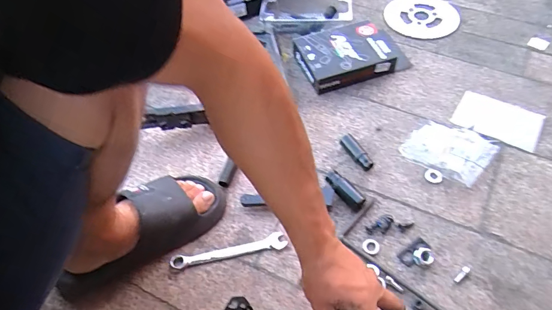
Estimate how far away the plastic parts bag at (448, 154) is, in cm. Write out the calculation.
Edges: (411, 132), (487, 167)
True size across the line of sight ≈ 15.1 cm
Apparent size = √((487 − 411)² + (167 − 132)²) = 84 px
Focal length ≈ 370 px
Distance = focal length × true size ÷ apparent size = 370 × 15.1 ÷ 84 = 66.5 cm
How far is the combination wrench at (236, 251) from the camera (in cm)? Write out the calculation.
Edges: (170, 267), (287, 239)
True size across the line of sight ≈ 18.5 cm
Apparent size = √((287 − 170)² + (267 − 239)²) = 120 px
Distance = focal length × true size ÷ apparent size = 370 × 18.5 ÷ 120 = 57.0 cm
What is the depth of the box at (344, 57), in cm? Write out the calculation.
Edges: (300, 69), (394, 42)
True size across the line of sight ≈ 20.8 cm
Apparent size = √((394 − 300)² + (69 − 42)²) = 98 px
Distance = focal length × true size ÷ apparent size = 370 × 20.8 ÷ 98 = 78.5 cm
